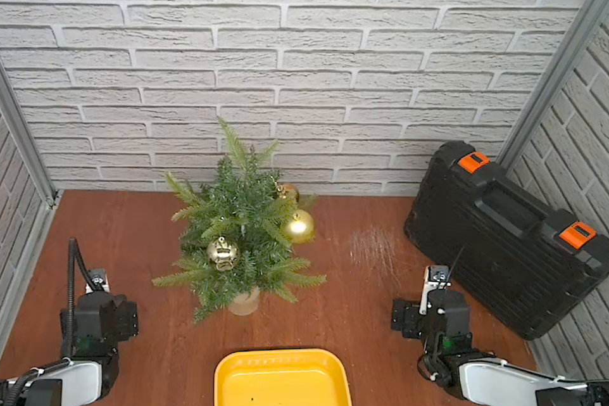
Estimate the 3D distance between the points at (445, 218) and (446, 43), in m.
0.362
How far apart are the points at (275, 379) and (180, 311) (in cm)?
25.9
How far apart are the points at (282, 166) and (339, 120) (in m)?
0.192
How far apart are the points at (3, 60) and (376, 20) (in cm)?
77.9
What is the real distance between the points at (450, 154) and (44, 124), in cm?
91.7
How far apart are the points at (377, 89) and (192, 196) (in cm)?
51.9
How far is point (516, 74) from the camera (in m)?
1.008
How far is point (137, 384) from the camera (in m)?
0.907
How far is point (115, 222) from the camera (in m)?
1.165
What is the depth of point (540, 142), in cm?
105.6
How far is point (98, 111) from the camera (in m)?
1.071
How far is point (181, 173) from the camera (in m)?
1.214
